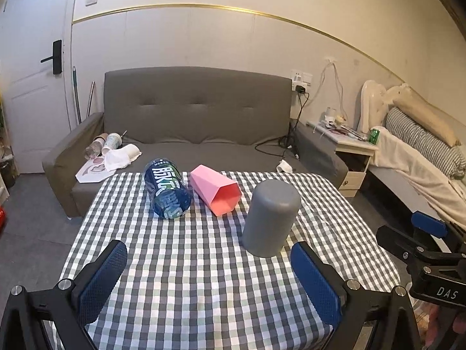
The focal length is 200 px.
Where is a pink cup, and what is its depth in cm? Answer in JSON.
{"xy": [216, 189], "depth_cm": 32.7}
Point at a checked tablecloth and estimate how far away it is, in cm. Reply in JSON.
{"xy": [203, 287], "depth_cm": 23.5}
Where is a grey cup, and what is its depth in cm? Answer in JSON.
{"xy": [270, 218], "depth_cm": 24.2}
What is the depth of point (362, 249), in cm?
28.5
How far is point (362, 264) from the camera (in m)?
0.26
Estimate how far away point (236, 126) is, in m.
1.14
